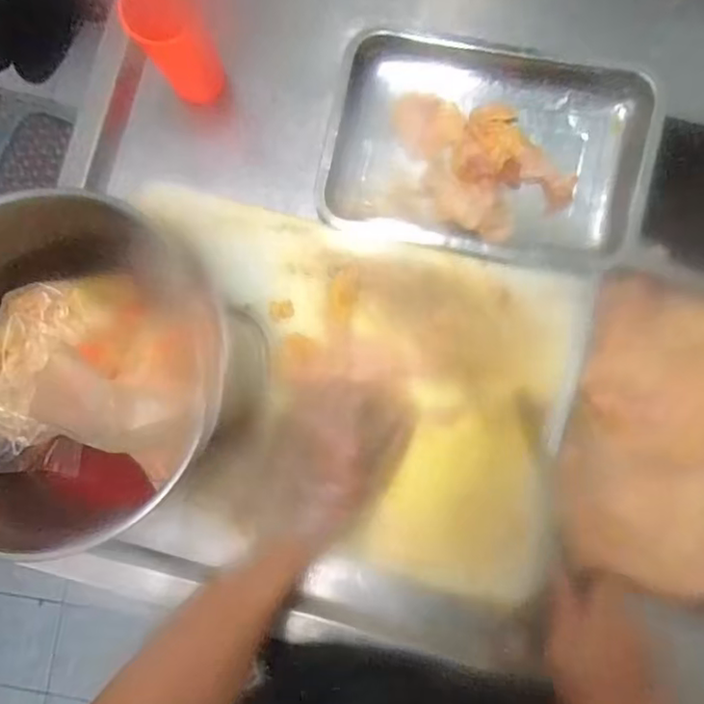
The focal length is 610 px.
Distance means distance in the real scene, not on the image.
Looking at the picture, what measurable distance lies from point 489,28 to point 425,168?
0.155 metres

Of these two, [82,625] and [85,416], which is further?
[82,625]

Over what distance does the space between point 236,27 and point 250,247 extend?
0.227m

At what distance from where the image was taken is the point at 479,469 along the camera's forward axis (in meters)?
0.555

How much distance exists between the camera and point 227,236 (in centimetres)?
58.0

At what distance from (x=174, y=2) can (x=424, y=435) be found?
43.9cm

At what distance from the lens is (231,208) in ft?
1.899

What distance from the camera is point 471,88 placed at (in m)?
0.629

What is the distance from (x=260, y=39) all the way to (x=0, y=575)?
127.5 cm

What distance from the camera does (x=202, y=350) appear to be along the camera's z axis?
57.2 centimetres

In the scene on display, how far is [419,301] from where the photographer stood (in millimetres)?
580

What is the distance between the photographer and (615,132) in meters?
0.616

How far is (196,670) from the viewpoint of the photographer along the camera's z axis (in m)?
0.367

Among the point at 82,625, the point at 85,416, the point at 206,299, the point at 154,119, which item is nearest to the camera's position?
the point at 85,416

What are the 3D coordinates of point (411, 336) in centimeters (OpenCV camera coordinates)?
(5.5, -1.4, 57.2)

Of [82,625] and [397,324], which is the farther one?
[82,625]

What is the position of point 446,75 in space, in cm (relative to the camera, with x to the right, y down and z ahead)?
(9.3, -27.1, 62.4)

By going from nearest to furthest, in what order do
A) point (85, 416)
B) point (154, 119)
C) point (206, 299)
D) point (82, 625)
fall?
1. point (85, 416)
2. point (206, 299)
3. point (154, 119)
4. point (82, 625)

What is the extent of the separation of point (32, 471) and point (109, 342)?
0.133 metres

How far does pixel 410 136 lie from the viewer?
24.32 inches

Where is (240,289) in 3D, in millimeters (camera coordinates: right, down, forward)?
(-107, -59, 585)

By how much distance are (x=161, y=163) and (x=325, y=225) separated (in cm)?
18.4

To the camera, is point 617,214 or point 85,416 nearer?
point 85,416
